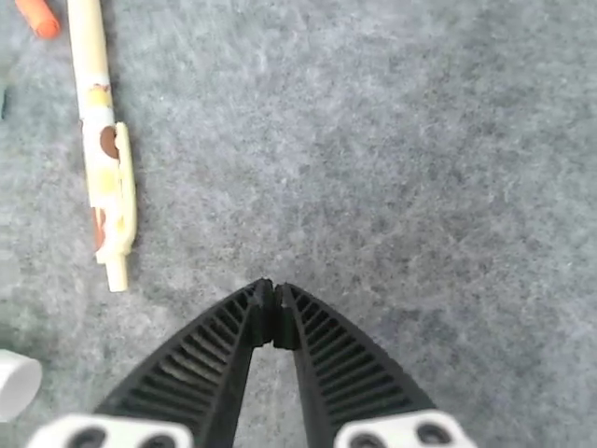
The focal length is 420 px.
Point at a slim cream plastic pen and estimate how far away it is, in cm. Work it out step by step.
Location: (104, 159)
Edges: (83, 147), (129, 141)
Size in pixels = sqrt((129 - 83)**2 + (147 - 141)**2) = 46 px
Real size ~ 1.5 cm
Depth = focal length * real size / size in pixels = 420 * 1.5 / 46 = 13.7 cm
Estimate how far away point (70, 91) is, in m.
0.159
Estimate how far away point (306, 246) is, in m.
0.142
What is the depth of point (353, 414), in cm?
8.0
